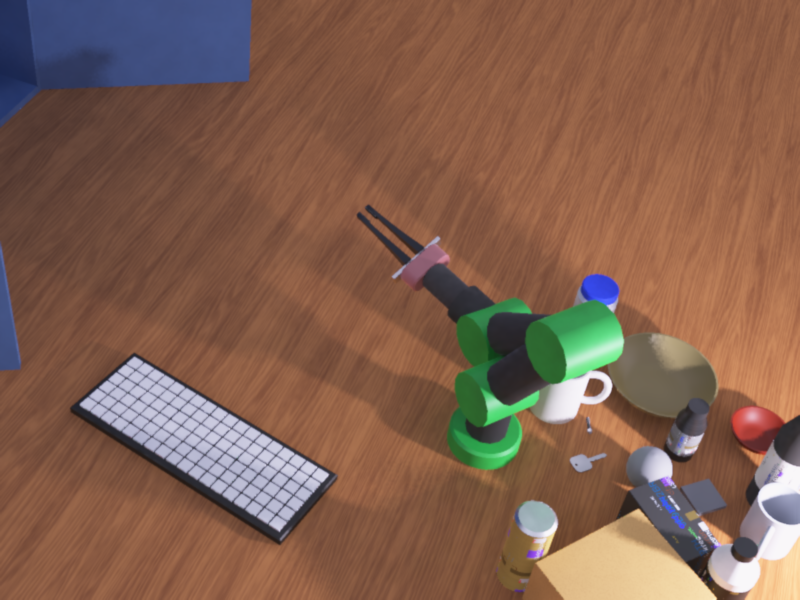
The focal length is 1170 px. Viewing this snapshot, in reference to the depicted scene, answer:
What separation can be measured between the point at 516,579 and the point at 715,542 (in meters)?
0.262

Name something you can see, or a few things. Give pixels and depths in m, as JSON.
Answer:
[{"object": "tile", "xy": [703, 497], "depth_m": 1.633}, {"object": "ball", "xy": [648, 465], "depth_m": 1.597}]

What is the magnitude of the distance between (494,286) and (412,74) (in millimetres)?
588

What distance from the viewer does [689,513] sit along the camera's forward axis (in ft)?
5.013

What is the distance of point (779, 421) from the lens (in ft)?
5.668

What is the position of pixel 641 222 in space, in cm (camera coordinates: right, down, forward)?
(42.3, -13.6, 204.9)

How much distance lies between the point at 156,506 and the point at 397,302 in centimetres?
51.7

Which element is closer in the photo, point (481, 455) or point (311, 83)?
point (481, 455)

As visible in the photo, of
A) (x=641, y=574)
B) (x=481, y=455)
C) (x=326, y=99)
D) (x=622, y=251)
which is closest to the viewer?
(x=641, y=574)

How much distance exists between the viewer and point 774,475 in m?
1.579

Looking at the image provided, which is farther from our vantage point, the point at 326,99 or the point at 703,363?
the point at 326,99

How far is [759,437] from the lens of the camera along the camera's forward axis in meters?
1.726

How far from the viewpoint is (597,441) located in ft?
5.545

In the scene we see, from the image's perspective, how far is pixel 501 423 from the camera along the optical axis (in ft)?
5.223

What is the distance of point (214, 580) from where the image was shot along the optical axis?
1.461 m

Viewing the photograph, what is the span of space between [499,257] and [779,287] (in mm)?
478

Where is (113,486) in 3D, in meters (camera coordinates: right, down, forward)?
(-0.377, 0.245, 1.540)

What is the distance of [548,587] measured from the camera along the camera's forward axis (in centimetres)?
142.6
